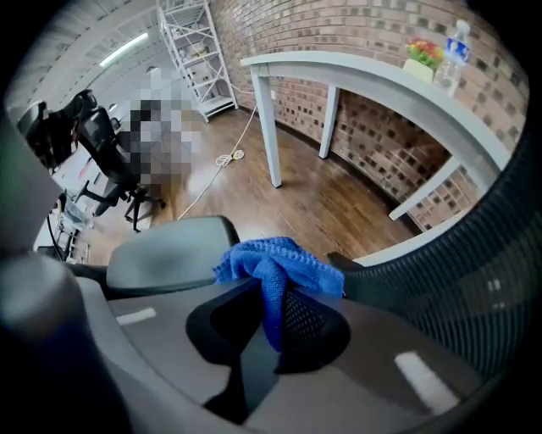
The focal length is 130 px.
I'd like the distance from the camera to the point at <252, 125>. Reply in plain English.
The point at <252, 125> sits about 146.3 centimetres away.
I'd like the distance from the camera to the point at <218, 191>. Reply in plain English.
The point at <218, 191> sits about 101.4 centimetres away.
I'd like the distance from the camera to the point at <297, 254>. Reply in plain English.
The point at <297, 254> sits about 10.0 centimetres away.
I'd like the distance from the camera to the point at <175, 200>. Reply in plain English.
The point at <175, 200> sits about 104.6 centimetres away.
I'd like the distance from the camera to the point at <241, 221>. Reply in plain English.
The point at <241, 221> sits about 85.2 centimetres away.
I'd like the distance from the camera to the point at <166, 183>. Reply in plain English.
The point at <166, 183> sits about 118.8 centimetres away.
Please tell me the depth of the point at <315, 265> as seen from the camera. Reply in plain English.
Around 9.9 centimetres.
